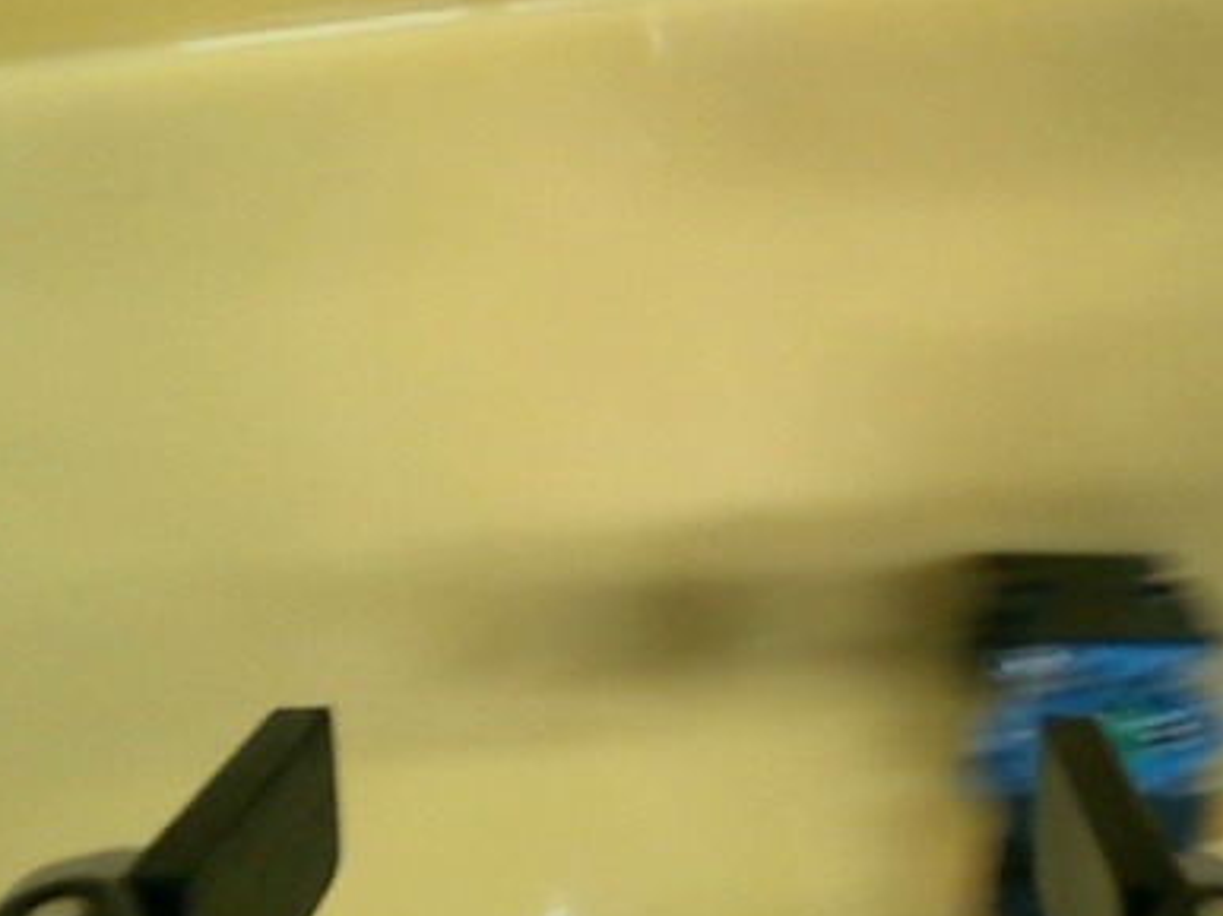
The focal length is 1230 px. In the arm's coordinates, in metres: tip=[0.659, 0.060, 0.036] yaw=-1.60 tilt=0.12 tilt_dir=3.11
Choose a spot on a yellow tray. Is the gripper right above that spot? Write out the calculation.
Yellow tray: pixel (451, 270)
Going straight down, the gripper lands at: (714, 598)
Gap right in the image ≈ -0.040 m
Gap up in the image ≈ 0.057 m
Image right, in the arm's axes = (cos(yaw), sin(yaw)) = (cos(-1.60), sin(-1.60)) = (-0.029, -1.000)
Image up, in the arm's axes = (-sin(yaw), cos(yaw)) = (1.000, -0.029)
Move = gap right × image right + gap up × image up = -0.040 × (-0.029, -1.000) + 0.057 × (1.000, -0.029) = (0.058, 0.038) m
New position = tip + move = (0.659, 0.060) + (0.058, 0.038) = (0.717, 0.098) m
Length of the move = √(0.058² + 0.038²) = 0.069 m
Lined up (within 0.02 m)? 0.069 ≥ 0.02, so no
